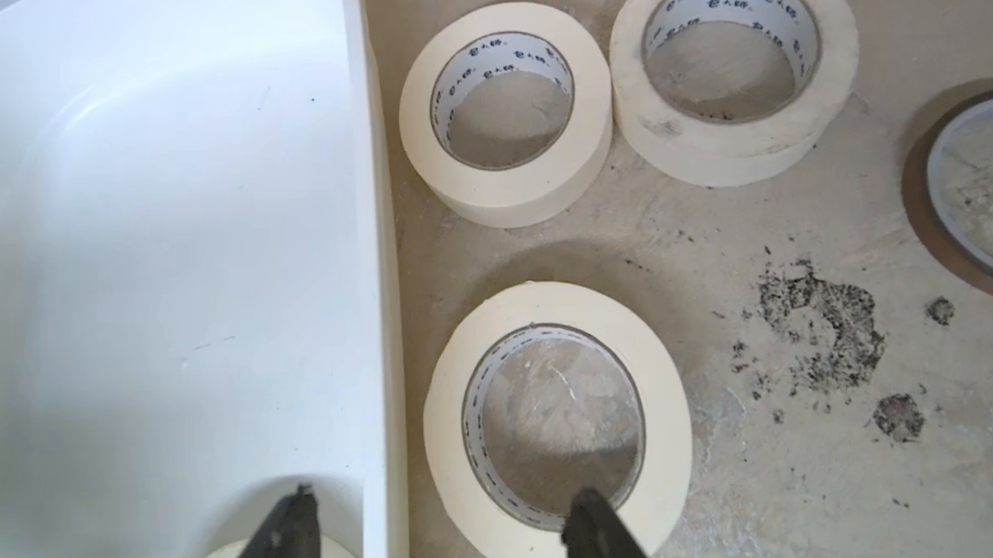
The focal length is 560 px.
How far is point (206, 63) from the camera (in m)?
0.415
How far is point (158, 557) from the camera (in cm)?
31.0
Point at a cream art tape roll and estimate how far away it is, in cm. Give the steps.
Pixel: (501, 39)
Endpoints: (400, 123), (611, 107)
Apparent size = sqrt((611 - 400)^2 + (123 - 107)^2) = 212 px
True size ≈ 11.4 cm
Depth = focal length * true size / apparent size = 560 * 11.4 / 212 = 30.1 cm
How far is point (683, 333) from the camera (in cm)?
27.5
